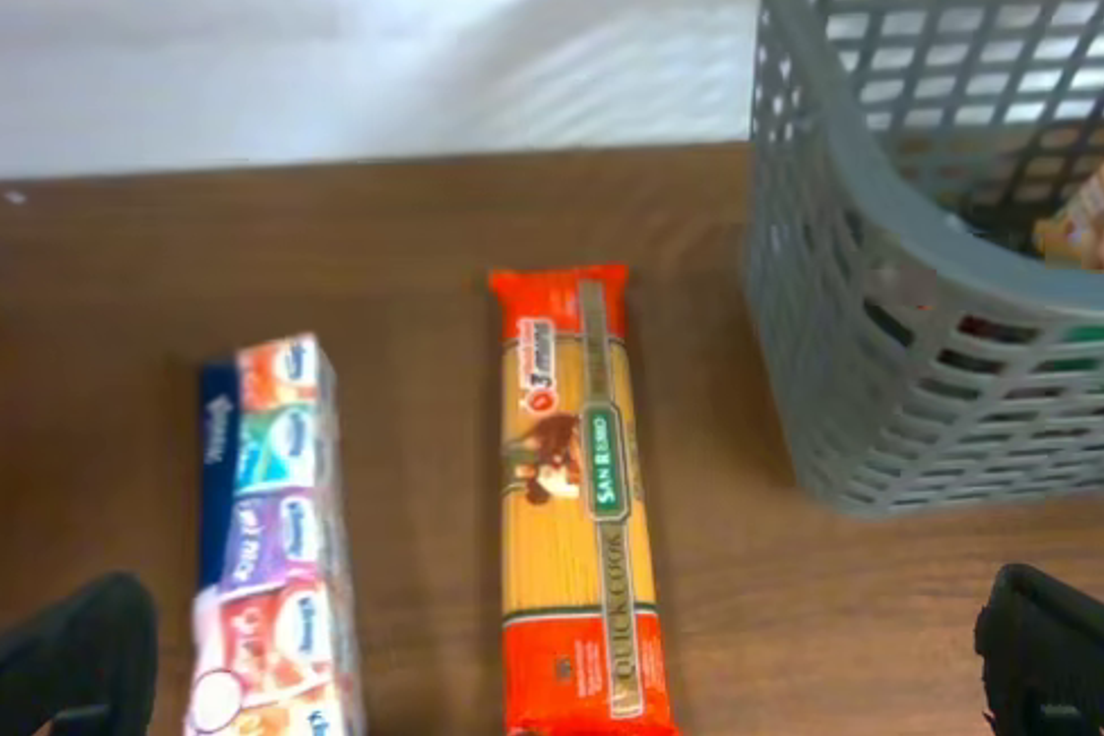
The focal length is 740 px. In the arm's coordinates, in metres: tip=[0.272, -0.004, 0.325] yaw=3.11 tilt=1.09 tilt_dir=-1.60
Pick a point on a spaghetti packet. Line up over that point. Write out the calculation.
Spaghetti packet: pixel (584, 508)
Spot straight below the gripper: below the picture
Offset right in the picture ~ -0.014 m
Offset up in the picture ~ 0.150 m
Picture right, in the arm's axes = (cos(yaw), sin(yaw)) = (cos(3.11), sin(3.11)) = (-1.000, 0.032)
Picture up, in the arm's axes = (-sin(yaw), cos(yaw)) = (-0.032, -1.000)
Move = offset right * picture right + offset up * picture up = -0.014 * (-1.000, 0.032) + 0.150 * (-0.032, -1.000) = (0.009, -0.150) m
Goal = tip + move = (0.272, -0.004) + (0.009, -0.150) = (0.281, -0.154) m
Length of the move = sqrt(0.009**2 + (-0.150)**2) = 0.150 m
Lined up before moving (within 0.02 m)? 0.150 >= 0.02, so no
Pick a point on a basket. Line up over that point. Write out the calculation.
Basket: pixel (883, 397)
Spot straight below the gripper: below the picture
Offset right in the picture ~ 0.117 m
Offset up in the picture ~ 0.141 m
Picture right, in the arm's axes = (cos(yaw), sin(yaw)) = (cos(3.11), sin(3.11)) = (-1.000, 0.032)
Picture up, in the arm's axes = (-sin(yaw), cos(yaw)) = (-0.032, -1.000)
Move = offset right * picture right + offset up * picture up = 0.117 * (-1.000, 0.032) + 0.141 * (-0.032, -1.000) = (-0.122, -0.137) m
Goal = tip + move = (0.272, -0.004) + (-0.122, -0.137) = (0.150, -0.141) m
Length of the move = sqrt((-0.122)**2 + (-0.137)**2) = 0.183 m
Lined up before moving (within 0.02 m)? 0.183 >= 0.02, so no
